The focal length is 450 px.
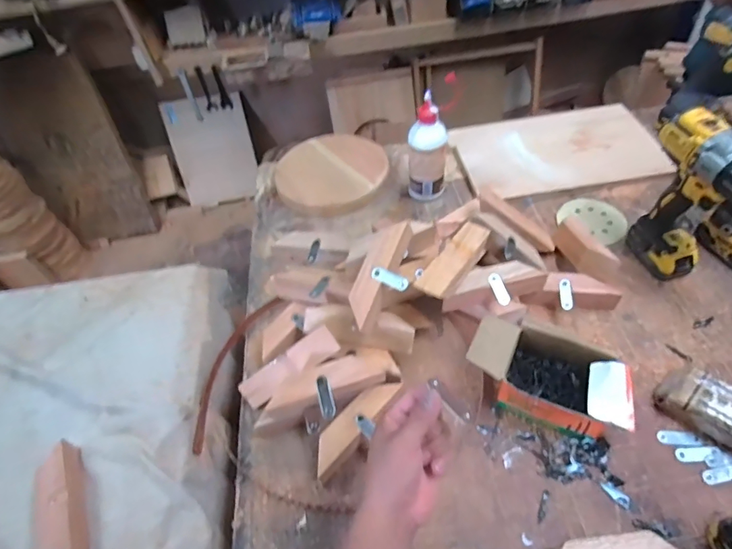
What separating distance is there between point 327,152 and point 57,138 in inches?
56.52

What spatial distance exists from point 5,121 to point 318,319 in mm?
1761

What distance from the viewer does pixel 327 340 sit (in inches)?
24.31

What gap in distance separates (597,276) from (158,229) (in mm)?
1993

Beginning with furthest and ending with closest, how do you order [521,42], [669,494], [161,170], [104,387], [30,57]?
[161,170] → [521,42] → [30,57] → [104,387] → [669,494]

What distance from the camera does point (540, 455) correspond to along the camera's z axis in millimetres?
569

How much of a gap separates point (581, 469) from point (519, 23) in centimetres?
164.7

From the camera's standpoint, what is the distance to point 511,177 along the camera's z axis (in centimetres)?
90.1

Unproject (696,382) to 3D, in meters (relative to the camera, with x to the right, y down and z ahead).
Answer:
(0.429, 0.140, 0.567)

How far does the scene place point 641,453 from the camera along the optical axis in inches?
22.06

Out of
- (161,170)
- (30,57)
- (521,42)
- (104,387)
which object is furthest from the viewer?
(161,170)

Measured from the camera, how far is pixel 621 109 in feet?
3.24

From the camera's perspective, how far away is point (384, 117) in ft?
6.54

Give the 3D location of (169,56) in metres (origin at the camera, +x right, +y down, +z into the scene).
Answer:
(-0.710, -0.789, 1.643)

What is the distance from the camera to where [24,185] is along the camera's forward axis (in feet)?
5.62

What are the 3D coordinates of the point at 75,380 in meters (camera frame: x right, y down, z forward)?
(-0.427, 0.156, 0.674)

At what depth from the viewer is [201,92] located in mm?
1754

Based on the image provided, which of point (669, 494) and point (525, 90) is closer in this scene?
point (669, 494)

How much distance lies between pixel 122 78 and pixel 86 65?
0.13m

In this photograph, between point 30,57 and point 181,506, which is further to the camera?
point 30,57

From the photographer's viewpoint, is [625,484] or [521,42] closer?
[625,484]

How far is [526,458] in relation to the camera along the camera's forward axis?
571mm

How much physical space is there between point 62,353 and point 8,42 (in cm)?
135.1
